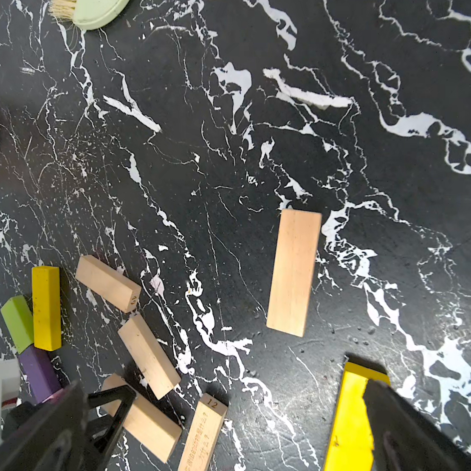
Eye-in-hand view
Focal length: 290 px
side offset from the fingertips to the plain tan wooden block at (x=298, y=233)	right: 0.051 m
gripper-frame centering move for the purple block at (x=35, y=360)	left: 0.234 m and down: 0.192 m
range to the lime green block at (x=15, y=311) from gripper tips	0.369 m
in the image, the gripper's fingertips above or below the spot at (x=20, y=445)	above
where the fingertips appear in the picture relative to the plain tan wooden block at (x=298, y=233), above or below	below
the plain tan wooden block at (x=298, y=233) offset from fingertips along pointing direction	0.131 m
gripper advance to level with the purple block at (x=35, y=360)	0.178 m
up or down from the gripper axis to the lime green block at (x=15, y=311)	down
